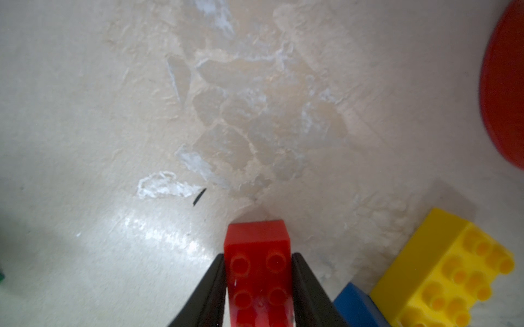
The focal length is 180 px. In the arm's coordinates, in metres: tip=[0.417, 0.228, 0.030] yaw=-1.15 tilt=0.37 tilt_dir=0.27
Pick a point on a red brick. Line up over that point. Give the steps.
Red brick: at (256, 235)
Spot straight below the gripper: (260, 266)
Offset right in the image ≈ -0.002 m
Offset up in the image ≈ 0.016 m
Image right, in the arm's axes = (cos(yaw), sin(yaw)) = (cos(-1.15), sin(-1.15)) = (0.408, -0.913)
Image up, in the arm's axes = (-sin(yaw), cos(yaw)) = (0.913, 0.408)
Move = offset right * image right + offset up * image up = -0.002 * (0.408, -0.913) + 0.016 * (0.913, 0.408) = (0.014, 0.008) m
Goal = tip + move = (0.417, 0.228) + (0.014, 0.008) = (0.431, 0.236) m
Length of the move = sqrt(0.014^2 + 0.008^2) = 0.016 m
Already lined up (within 0.02 m)? 0.016 < 0.02, so yes
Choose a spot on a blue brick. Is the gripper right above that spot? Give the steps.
Blue brick: at (357, 306)
Spot straight below the gripper: (260, 266)
Offset right in the image ≈ 0.055 m
Offset up in the image ≈ -0.025 m
Image right, in the arm's axes = (cos(yaw), sin(yaw)) = (cos(-1.15), sin(-1.15)) = (0.408, -0.913)
Image up, in the arm's axes = (-sin(yaw), cos(yaw)) = (0.913, 0.408)
Move = offset right * image right + offset up * image up = 0.055 * (0.408, -0.913) + (-0.025) * (0.913, 0.408) = (0.000, -0.060) m
Goal = tip + move = (0.417, 0.228) + (0.000, -0.060) = (0.417, 0.168) m
Length of the move = sqrt(0.000^2 + (-0.060)^2) = 0.060 m
Lined up (within 0.02 m)? 0.060 >= 0.02, so no
